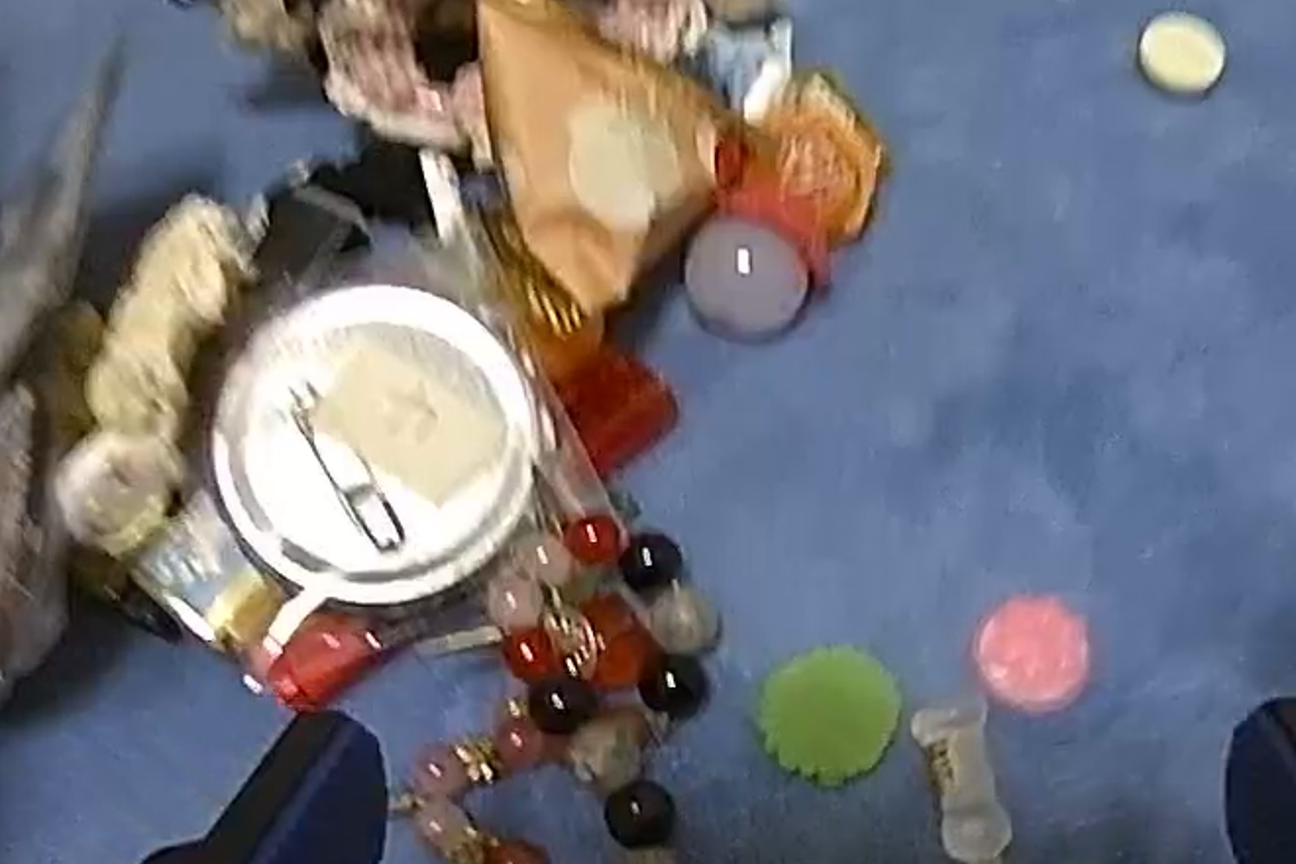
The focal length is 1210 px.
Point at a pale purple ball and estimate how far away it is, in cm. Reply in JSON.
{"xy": [745, 277], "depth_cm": 21.3}
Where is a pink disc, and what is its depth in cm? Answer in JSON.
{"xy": [1029, 650], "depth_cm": 18.0}
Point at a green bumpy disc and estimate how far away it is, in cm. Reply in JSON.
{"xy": [825, 715], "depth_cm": 17.3}
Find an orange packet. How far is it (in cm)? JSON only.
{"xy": [586, 167], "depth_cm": 19.4}
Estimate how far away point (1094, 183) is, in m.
0.243
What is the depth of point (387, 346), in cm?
18.2
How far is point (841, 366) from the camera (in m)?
0.214
